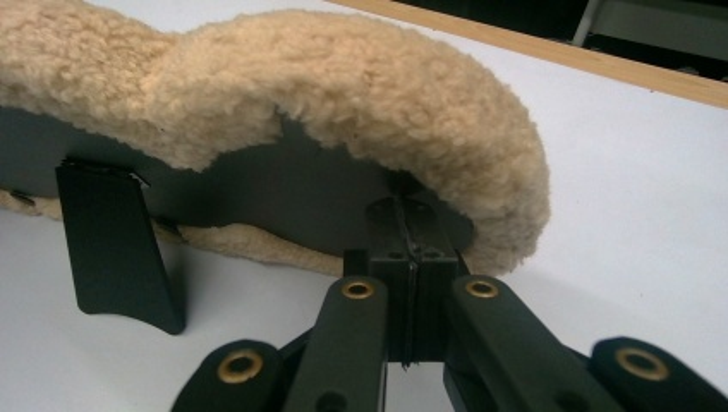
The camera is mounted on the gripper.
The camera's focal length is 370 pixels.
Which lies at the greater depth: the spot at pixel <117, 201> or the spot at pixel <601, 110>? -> spot at pixel <601, 110>
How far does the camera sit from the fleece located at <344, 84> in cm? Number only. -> 7.2
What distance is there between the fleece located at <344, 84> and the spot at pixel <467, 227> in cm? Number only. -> 6.0
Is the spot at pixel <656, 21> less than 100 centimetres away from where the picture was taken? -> No
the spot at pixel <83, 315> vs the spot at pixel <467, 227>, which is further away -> spot at pixel <83, 315>
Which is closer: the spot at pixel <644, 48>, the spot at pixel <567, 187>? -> spot at pixel <567, 187>
